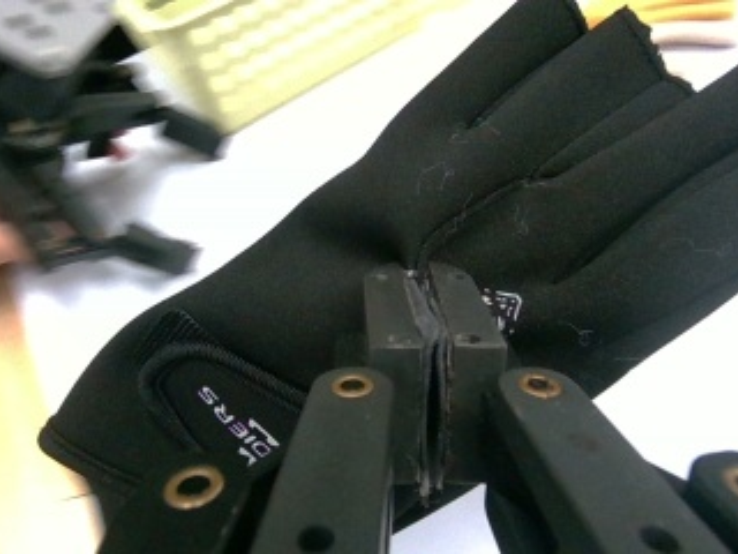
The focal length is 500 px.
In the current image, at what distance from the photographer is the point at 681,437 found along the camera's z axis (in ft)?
0.609

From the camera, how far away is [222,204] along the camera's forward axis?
30.3 centimetres

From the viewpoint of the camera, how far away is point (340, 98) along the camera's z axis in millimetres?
343

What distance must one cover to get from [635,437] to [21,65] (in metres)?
0.290

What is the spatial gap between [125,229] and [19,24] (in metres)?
0.094

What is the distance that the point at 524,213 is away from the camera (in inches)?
4.77

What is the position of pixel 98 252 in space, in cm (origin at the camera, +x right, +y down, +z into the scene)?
(-13.0, -1.2, 24.0)

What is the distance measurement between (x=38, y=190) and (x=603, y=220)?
24.1 cm

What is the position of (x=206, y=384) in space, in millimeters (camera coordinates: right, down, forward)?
(-47, 31, 144)

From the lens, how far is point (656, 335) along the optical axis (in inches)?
4.35

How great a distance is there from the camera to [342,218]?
0.452ft

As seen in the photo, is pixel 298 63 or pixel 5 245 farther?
pixel 298 63

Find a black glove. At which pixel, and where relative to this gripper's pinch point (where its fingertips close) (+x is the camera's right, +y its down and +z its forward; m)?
(529, 195), offset (0.030, -0.026, 0.009)

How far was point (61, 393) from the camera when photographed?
0.246 m

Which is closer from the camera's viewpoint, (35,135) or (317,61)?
(35,135)

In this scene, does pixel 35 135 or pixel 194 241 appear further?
pixel 194 241

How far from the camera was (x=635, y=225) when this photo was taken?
113 millimetres
